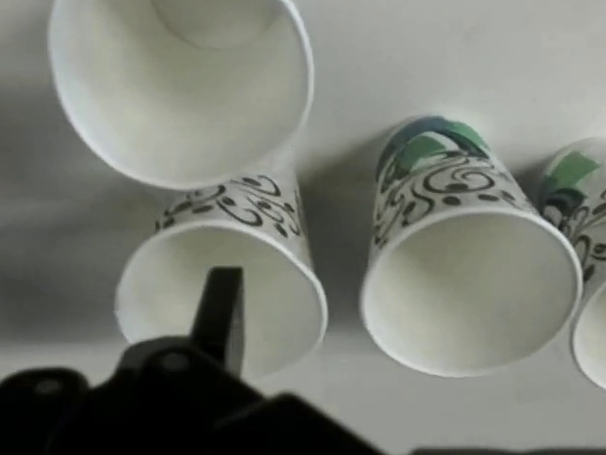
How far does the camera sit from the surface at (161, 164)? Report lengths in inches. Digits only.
10.1
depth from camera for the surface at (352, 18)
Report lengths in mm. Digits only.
333
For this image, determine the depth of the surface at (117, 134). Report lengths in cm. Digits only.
25.1
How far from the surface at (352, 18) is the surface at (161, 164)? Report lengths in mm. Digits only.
131
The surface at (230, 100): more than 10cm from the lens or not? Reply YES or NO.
YES.
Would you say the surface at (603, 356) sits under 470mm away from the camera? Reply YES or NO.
YES.
